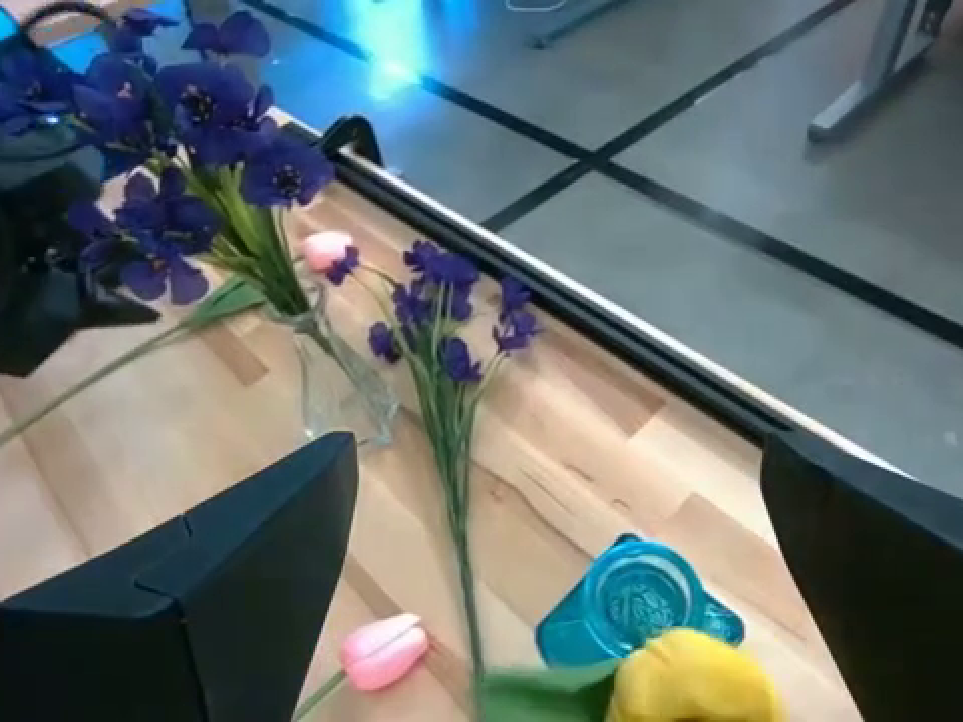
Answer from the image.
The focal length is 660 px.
Using the gripper's own axes, the move from the fingertips to the purple flower near (x=239, y=39) is 5 inches to the left, 3 inches up and 8 inches forward.
